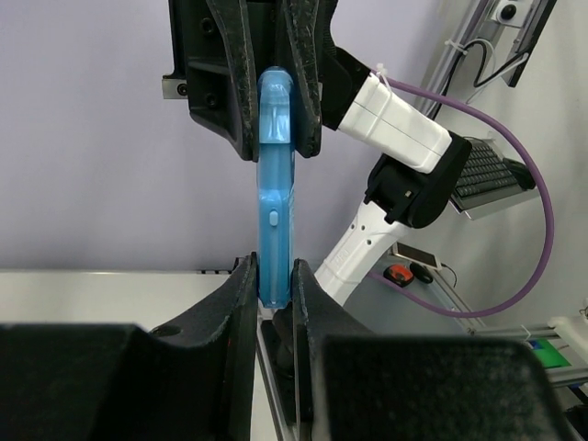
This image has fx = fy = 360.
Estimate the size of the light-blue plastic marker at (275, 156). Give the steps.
Actual size ≈ 8.2 cm
Edges: (274, 308), (277, 68)
Size in the image = √((277 − 274)² + (308 − 68)²) = 240 px
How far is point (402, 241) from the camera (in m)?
1.129
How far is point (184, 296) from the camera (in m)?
0.705
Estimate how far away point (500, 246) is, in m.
1.317
